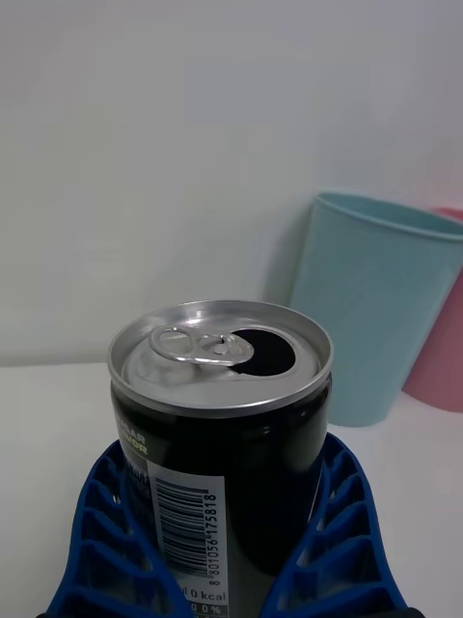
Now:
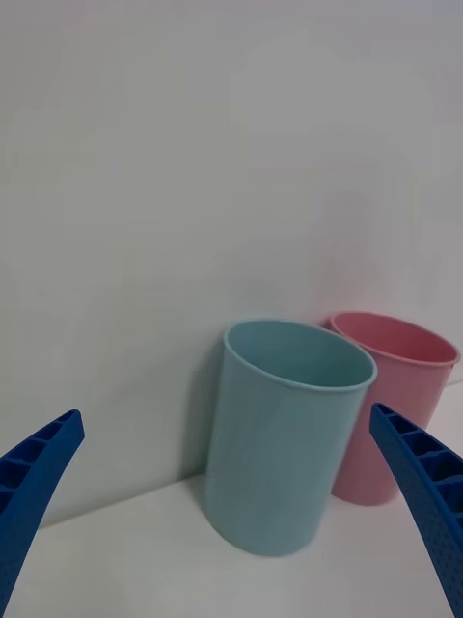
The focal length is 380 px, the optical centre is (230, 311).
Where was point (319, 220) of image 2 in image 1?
[433, 94]
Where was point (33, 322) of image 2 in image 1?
[134, 153]
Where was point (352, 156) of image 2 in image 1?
out of view
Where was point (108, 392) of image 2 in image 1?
[193, 244]
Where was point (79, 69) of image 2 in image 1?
out of view
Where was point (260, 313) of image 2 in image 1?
[352, 193]
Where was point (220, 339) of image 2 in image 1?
[307, 213]
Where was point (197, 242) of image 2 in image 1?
[296, 97]
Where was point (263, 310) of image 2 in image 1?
[356, 191]
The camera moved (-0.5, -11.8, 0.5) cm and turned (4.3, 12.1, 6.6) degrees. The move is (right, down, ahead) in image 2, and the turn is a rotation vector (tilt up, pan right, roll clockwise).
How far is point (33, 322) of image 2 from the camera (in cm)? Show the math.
Same point in image 1: (134, 153)
Lens distortion: small
Corrected for the turn = (134, 153) rotated by (-4.3, -12.1, -6.6) degrees = (29, 191)
Shift in y = 191 - 322 = -131 px
Pixels from centre = 191 - 311 = -120 px
Depth = (focal length × move down - pixels from centre × move ahead) / shift = (380 × (-11.8) - (-120) × 0.5) / (-131) = (-4484 - (-60)) / (-131) = -4424 / (-131) = 33.8 cm
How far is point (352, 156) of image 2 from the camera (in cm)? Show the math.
Same point in image 1: out of view, so can't triangulate
Depth by eye ≈ 46.8 cm
